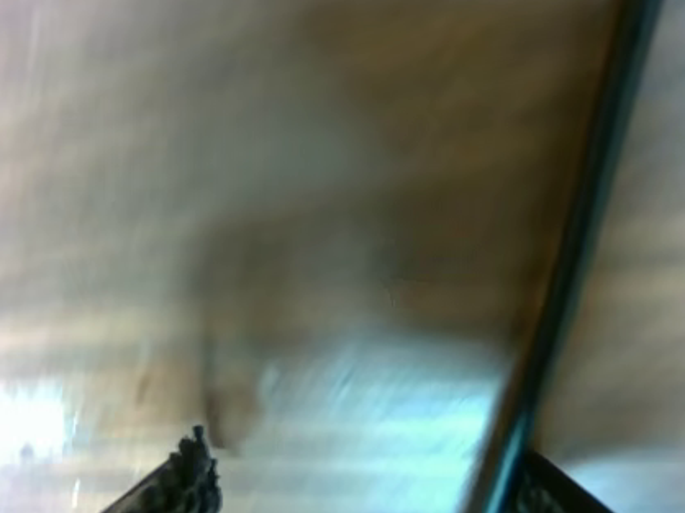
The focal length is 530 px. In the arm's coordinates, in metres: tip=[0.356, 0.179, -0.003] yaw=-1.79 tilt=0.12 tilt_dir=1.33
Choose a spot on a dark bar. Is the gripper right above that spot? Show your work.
Dark bar: pixel (492, 502)
Where the gripper would land: (374, 459)
Error right in the image ~ 0.023 m
Error up in the image ~ -0.007 m
Image right, in the arm's axes = (cos(yaw), sin(yaw)) = (cos(-1.79), sin(-1.79)) = (-0.217, -0.976)
Image up, in the arm's axes = (-sin(yaw), cos(yaw)) = (0.976, -0.217)
Move = error right * image right + error up * image up = 0.023 * (-0.217, -0.976) + (-0.007) * (0.976, -0.217) = (-0.012, -0.021) m
Target = tip + move = (0.356, 0.179) + (-0.012, -0.021) = (0.344, 0.158) m
Length of the move = sqrt((-0.012)**2 + (-0.021)**2) = 0.024 m
Lined up (within 0.02 m)? 0.024 >= 0.02, so no
